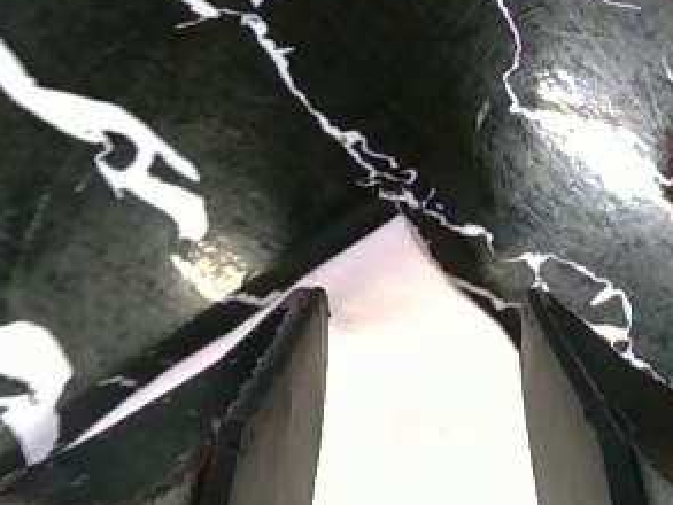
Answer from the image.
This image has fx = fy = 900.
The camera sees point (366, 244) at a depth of 0.168 m.
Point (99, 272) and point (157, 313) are 0.013 m apart.
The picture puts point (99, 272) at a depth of 0.173 m.
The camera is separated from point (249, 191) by 0.165 m.
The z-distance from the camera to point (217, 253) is 0.170 m.
